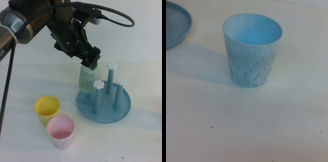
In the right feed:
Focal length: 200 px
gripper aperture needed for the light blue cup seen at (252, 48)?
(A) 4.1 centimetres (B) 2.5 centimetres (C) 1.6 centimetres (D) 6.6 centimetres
(D) 6.6 centimetres
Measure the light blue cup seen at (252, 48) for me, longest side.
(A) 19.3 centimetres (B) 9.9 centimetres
(B) 9.9 centimetres
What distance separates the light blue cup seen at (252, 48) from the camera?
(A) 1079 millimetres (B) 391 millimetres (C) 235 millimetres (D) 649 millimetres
(C) 235 millimetres
